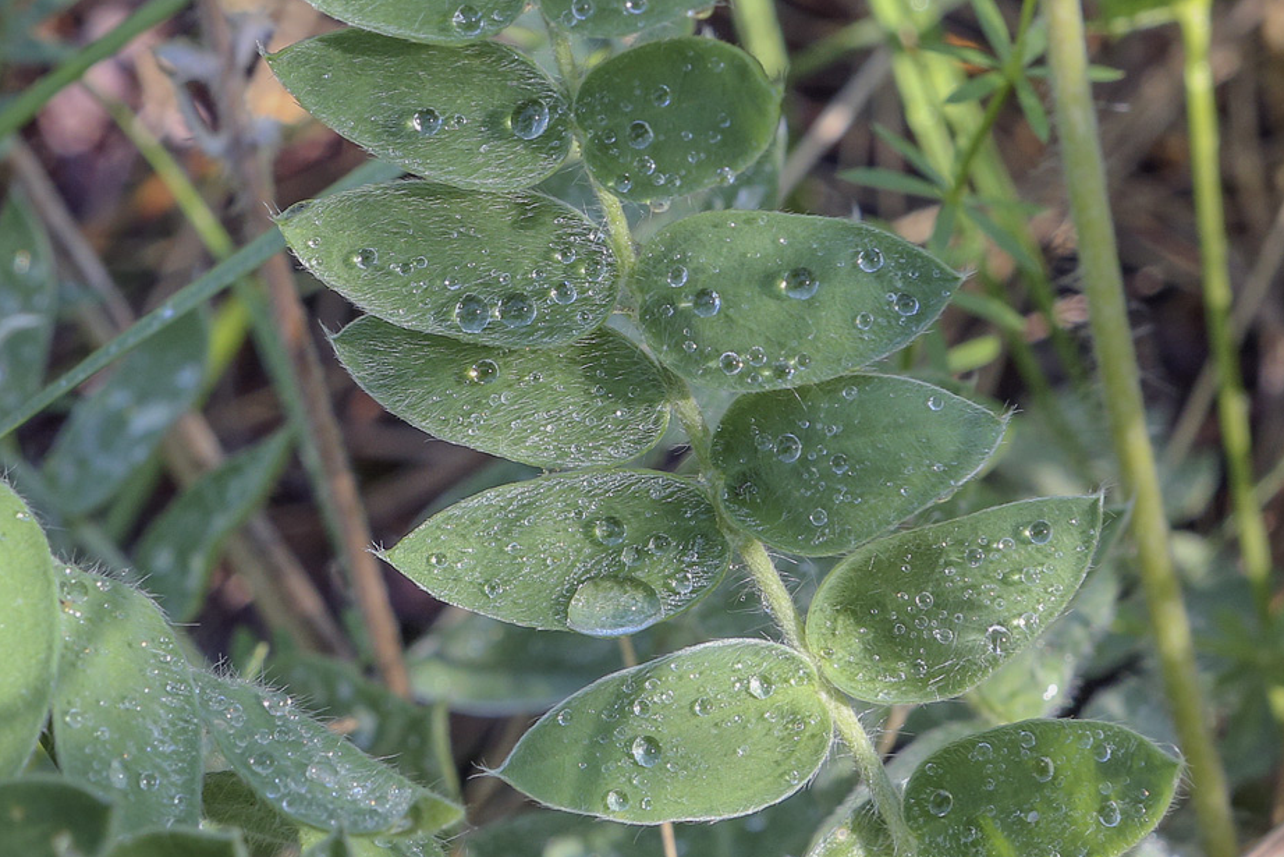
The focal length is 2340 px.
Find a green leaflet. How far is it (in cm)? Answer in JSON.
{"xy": [514, 393], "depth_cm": 12.6}
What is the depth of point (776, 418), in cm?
12.7
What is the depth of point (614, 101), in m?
0.123
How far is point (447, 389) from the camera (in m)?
0.125
